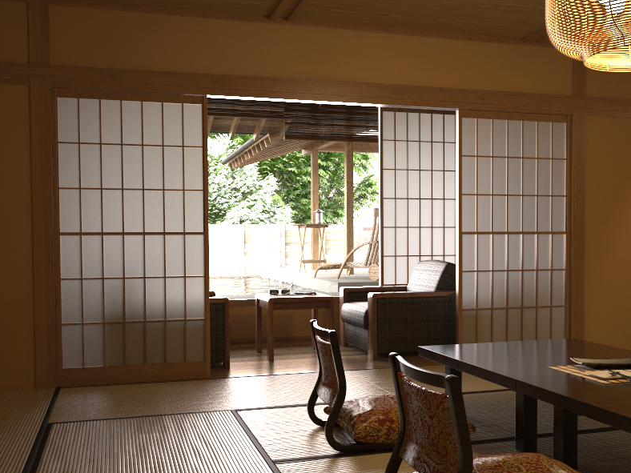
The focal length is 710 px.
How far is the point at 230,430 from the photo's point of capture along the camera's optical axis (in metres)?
3.51

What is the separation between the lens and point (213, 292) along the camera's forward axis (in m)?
5.98

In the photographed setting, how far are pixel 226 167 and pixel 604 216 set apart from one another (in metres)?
12.4

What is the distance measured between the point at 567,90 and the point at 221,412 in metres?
3.74

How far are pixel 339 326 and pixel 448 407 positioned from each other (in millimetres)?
4824

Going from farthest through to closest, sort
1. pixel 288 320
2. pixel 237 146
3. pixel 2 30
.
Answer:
pixel 237 146 > pixel 288 320 > pixel 2 30

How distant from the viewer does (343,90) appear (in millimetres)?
5130

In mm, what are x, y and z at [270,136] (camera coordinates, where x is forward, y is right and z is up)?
(8464, -533, 1179)

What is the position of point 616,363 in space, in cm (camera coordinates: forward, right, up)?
(311, 134, -57)

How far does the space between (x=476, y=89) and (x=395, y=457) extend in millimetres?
3667

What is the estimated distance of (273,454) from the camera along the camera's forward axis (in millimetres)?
3087

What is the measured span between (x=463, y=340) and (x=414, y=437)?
19.3 feet

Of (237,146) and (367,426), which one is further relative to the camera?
(237,146)

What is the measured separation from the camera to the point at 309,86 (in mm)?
5063

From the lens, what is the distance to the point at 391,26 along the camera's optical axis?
5.23 metres

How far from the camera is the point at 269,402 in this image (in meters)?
4.12

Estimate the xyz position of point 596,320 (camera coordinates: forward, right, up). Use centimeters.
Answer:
(572, 229, -69)

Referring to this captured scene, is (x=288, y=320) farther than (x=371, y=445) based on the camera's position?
Yes

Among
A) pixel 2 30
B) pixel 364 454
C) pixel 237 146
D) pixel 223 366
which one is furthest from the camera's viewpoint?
pixel 237 146

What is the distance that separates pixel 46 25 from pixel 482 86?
3103mm

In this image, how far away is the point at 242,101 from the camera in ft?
22.0

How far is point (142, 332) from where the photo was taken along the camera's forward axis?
745 centimetres

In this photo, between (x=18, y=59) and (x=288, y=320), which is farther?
(x=288, y=320)
